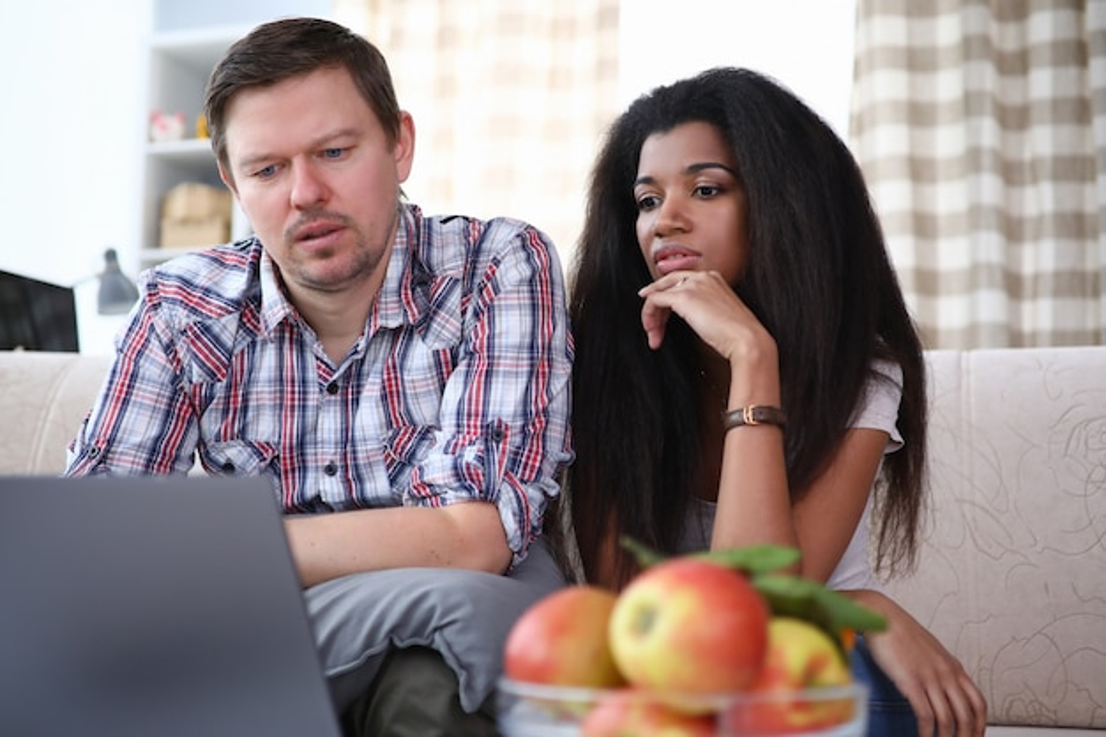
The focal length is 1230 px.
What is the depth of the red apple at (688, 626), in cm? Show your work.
Edge pixels: (608, 626), (768, 626)
Actual size ≈ 6.1 cm
Apparent size = 768 - 608 = 160 px
Depth = focal length × actual size / apparent size = 1230 × 6.1 / 160 = 46.9 cm
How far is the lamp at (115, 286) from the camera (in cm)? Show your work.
Edge pixels: (112, 248), (111, 315)
Actual size ≈ 17.6 cm
Apparent size = √((112 - 111)² + (315 - 248)²) = 67 px
Depth = focal length × actual size / apparent size = 1230 × 17.6 / 67 = 323.1 cm
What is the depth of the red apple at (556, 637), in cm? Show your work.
Edge pixels: (504, 675), (621, 675)
Actual size ≈ 4.8 cm
Apparent size = 621 - 504 = 117 px
Depth = focal length × actual size / apparent size = 1230 × 4.8 / 117 = 50.5 cm
